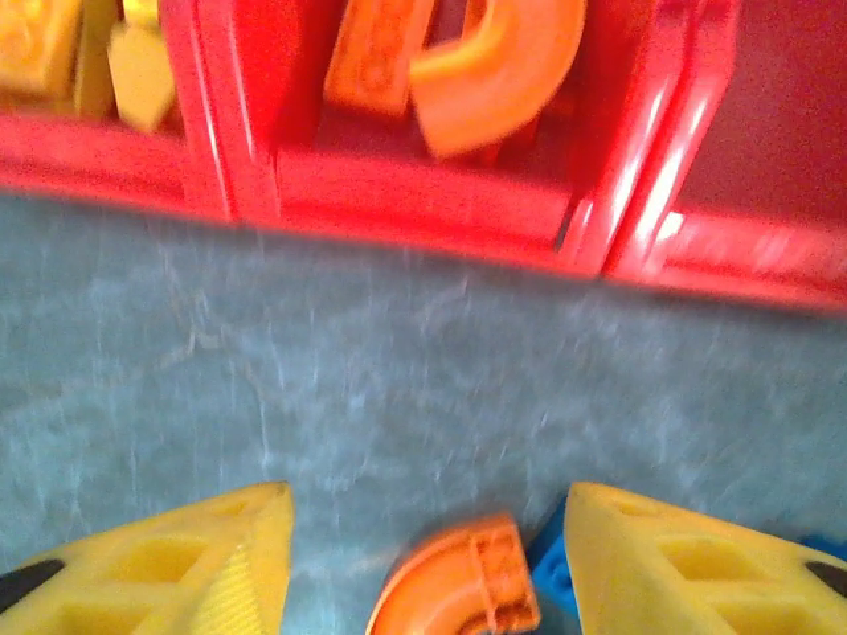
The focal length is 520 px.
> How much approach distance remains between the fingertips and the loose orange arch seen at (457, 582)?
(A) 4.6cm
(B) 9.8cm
(A) 4.6cm
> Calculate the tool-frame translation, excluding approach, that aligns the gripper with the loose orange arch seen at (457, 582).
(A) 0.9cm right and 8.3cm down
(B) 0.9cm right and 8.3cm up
(A) 0.9cm right and 8.3cm down
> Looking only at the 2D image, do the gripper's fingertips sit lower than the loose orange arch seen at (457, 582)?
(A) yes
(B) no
(B) no
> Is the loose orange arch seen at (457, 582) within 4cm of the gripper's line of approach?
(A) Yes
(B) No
(B) No
